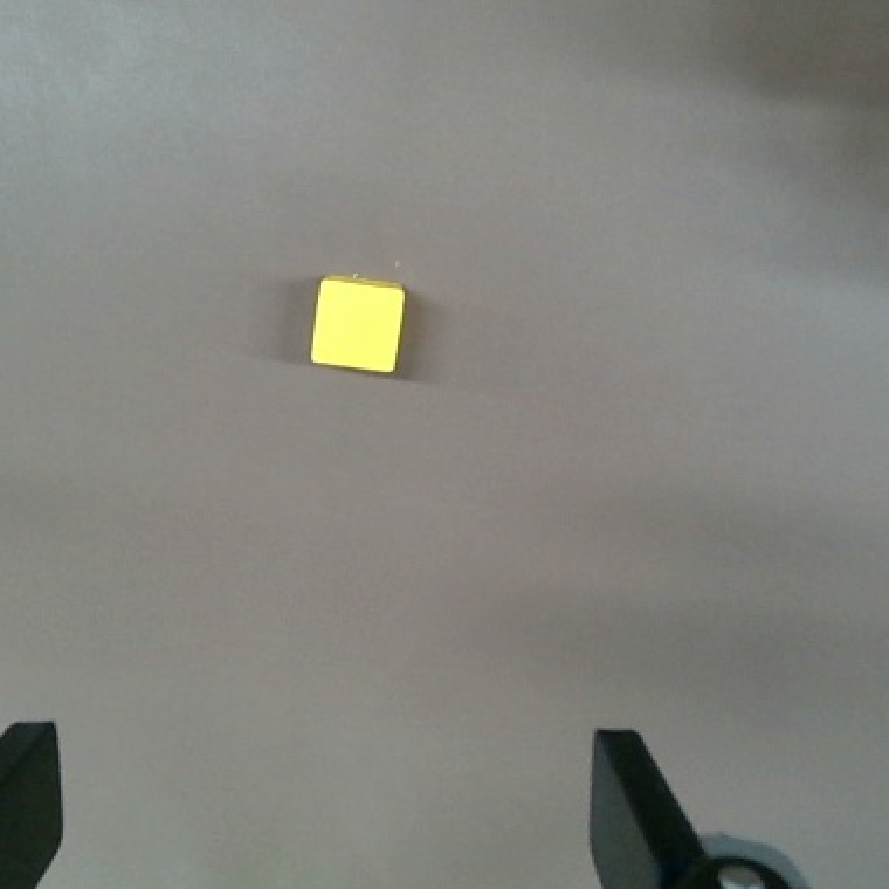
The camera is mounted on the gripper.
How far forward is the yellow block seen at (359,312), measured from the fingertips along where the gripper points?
The yellow block seen at (359,312): 37.9 centimeters.
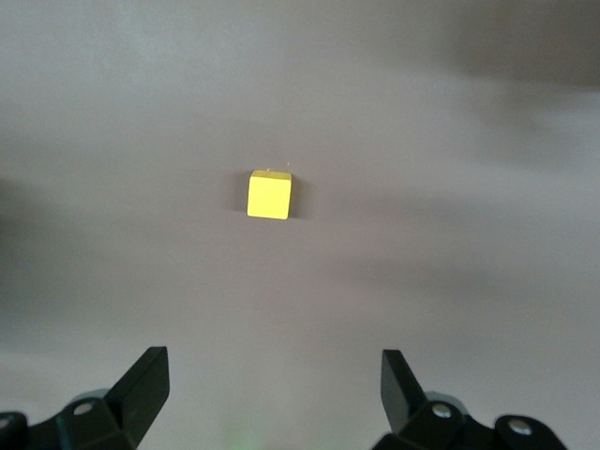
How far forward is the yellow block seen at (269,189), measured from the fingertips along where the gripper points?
The yellow block seen at (269,189): 28.0 centimeters.
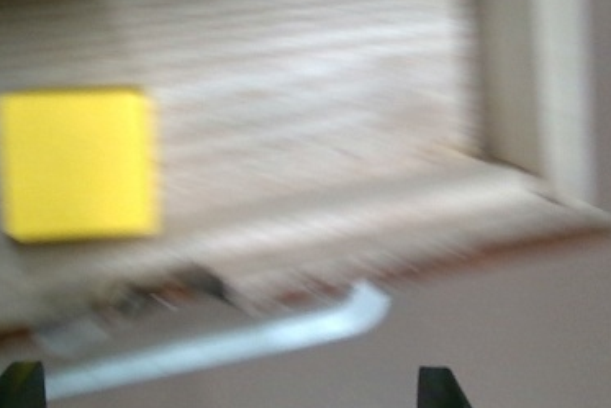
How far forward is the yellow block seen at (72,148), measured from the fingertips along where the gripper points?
The yellow block seen at (72,148): 4.7 centimeters.
